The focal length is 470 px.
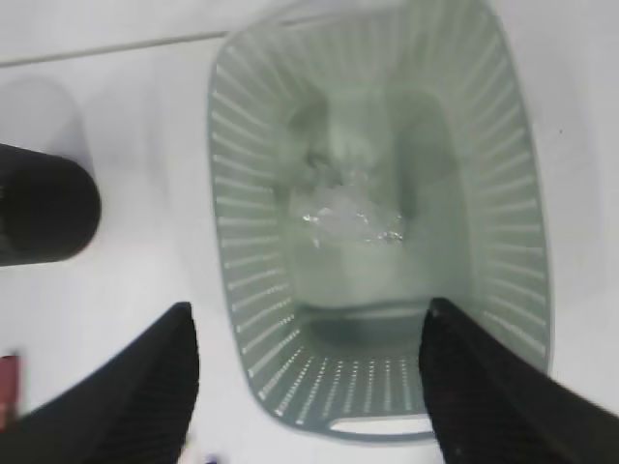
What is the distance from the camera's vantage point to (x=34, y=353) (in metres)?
0.363

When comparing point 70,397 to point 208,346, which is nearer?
point 70,397

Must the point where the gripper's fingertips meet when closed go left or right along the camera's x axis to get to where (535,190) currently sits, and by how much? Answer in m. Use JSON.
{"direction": "right", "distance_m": 0.102}

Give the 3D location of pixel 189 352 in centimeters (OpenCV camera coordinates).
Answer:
(-2.8, 3.1, 10.8)

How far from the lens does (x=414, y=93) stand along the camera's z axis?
0.309 metres

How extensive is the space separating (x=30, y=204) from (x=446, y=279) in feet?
0.860

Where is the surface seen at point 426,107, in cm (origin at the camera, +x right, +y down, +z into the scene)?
(7.4, -6.9, 30.9)

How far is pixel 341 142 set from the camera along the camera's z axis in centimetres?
32.1

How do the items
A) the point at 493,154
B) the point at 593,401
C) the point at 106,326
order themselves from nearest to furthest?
the point at 493,154 → the point at 593,401 → the point at 106,326

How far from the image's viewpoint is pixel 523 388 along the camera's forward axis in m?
0.078

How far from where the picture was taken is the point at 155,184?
1.137ft

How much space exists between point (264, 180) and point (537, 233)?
0.531ft

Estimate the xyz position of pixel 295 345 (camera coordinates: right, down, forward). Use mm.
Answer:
(-10, 84, 302)

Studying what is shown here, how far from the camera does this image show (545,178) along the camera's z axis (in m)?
0.298

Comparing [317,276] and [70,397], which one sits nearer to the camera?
[70,397]

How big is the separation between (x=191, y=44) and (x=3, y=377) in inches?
11.12

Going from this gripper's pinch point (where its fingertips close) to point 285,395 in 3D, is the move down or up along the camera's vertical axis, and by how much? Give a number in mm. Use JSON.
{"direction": "down", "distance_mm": 72}

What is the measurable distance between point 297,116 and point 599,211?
0.199 m

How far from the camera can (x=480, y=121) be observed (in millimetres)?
269

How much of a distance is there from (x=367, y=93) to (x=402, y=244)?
103 millimetres

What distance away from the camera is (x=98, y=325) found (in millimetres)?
354

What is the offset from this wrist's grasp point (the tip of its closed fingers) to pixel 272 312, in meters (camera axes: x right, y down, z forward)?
(-0.023, 0.035, 0.170)

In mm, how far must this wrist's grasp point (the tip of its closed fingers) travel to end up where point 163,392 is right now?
40

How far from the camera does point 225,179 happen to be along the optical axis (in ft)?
0.852

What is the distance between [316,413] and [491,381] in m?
0.180

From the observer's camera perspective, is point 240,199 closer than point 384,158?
Yes

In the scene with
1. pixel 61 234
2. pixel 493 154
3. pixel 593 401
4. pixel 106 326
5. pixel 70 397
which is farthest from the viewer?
pixel 106 326
